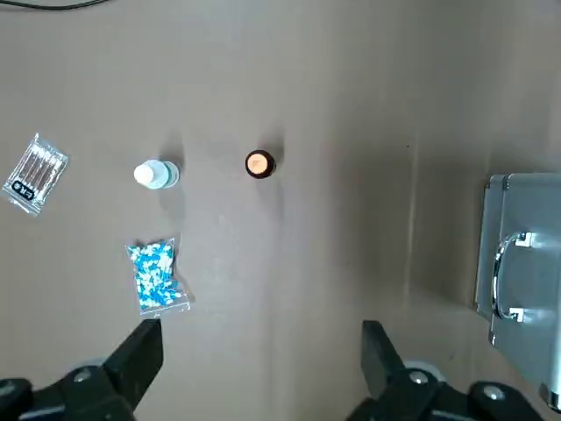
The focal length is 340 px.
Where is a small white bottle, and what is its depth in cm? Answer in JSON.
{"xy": [156, 174], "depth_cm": 51.8}
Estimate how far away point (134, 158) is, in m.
0.595
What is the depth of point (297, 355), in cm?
63.0
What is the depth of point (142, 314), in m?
0.626
